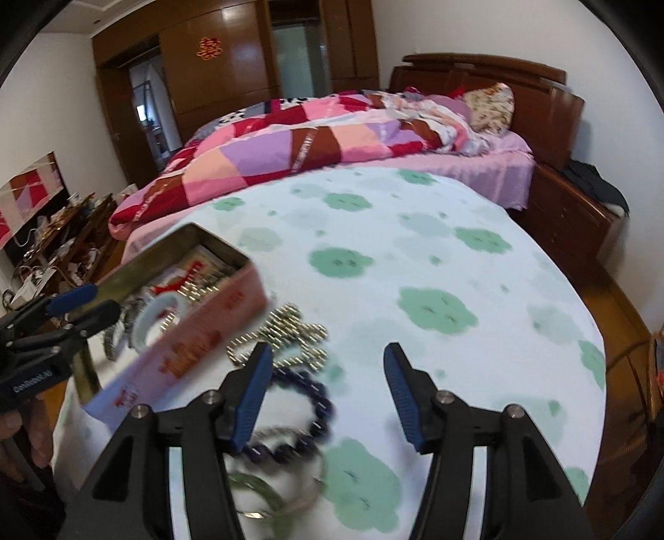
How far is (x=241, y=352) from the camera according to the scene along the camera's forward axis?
0.196 metres

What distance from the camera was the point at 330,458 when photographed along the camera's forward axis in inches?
5.17

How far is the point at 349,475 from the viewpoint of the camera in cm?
12.2

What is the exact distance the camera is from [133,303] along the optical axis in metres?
0.229

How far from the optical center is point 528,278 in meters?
0.200

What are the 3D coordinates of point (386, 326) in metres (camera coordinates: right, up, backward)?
(0.050, -0.034, -0.197)

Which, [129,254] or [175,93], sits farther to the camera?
[175,93]

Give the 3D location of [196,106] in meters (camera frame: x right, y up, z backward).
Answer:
(-1.541, 2.141, -2.233)

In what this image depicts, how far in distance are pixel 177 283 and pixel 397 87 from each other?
2727 millimetres

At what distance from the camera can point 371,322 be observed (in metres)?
0.202

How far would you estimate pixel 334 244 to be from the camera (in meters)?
0.278

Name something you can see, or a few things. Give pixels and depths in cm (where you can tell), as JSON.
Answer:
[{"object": "tin", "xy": [183, 328], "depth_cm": 16.5}, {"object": "purple bead bracelet", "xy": [297, 416]}]

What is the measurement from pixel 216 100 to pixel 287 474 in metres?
3.404

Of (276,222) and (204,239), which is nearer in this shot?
(204,239)

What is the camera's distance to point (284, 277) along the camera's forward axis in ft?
0.828

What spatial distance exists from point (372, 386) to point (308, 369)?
0.048 meters

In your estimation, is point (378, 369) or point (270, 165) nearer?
point (378, 369)

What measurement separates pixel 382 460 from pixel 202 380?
0.480 ft
